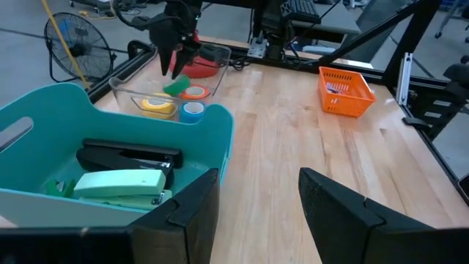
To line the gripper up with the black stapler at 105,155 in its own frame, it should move 0.207 m left and 0.094 m down.
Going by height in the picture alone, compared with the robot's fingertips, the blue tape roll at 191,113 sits higher.
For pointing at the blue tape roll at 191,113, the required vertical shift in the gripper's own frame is down.
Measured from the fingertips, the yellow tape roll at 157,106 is 0.311 m away.
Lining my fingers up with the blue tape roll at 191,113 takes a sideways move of 0.099 m left.
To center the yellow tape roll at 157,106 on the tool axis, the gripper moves 0.139 m left and 0.033 m down.
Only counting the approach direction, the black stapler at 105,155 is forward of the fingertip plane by 0.223 m.
